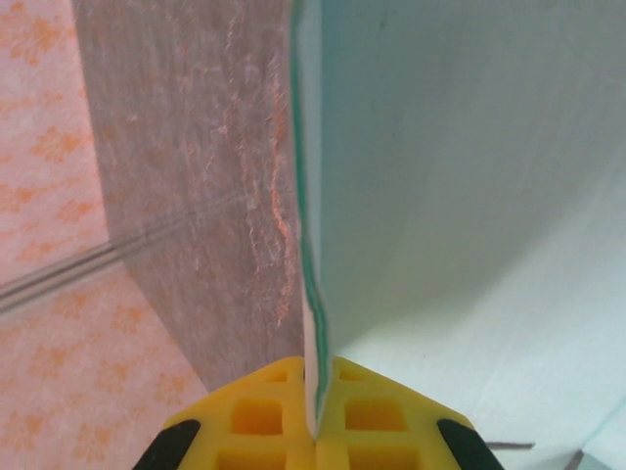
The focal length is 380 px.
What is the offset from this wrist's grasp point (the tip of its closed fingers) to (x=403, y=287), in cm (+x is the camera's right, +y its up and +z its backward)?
(3.7, 1.1, -7.2)

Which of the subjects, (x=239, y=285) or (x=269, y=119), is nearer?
(x=269, y=119)

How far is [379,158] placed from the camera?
14.9 centimetres

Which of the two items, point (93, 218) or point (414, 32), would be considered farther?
point (93, 218)

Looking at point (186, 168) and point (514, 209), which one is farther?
point (186, 168)

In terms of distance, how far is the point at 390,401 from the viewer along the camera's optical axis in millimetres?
70

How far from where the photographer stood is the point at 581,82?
0.101m

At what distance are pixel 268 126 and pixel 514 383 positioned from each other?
0.161m

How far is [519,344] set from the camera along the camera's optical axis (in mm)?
146

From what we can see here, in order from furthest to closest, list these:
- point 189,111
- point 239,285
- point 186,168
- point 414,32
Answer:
point 239,285
point 186,168
point 189,111
point 414,32

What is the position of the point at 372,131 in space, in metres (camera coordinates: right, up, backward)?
(0.021, 0.038, -0.146)

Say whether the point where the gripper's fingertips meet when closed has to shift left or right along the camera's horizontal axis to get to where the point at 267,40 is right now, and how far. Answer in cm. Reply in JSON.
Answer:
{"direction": "left", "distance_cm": 2.3}

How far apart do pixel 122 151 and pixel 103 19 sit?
0.133 m

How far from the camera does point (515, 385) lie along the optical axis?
0.499 ft

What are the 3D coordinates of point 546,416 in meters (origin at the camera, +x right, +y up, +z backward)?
(0.089, -0.072, -0.147)

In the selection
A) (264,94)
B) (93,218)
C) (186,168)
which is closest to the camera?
(264,94)

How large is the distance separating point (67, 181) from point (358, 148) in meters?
0.487

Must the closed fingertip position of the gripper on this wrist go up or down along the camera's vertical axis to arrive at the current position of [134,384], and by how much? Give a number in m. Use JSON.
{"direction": "down", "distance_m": 0.211}

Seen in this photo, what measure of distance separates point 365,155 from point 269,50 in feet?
0.225

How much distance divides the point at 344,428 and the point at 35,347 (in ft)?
2.314

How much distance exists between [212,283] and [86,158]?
10.65 inches

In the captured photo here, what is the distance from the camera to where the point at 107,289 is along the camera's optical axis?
2.196 feet

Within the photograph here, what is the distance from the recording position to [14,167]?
0.429m

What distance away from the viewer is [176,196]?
1.082 feet

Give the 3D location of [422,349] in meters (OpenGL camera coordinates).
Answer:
(0.047, -0.053, -0.172)

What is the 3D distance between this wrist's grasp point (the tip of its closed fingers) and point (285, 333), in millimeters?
198

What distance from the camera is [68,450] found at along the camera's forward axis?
54.2 centimetres
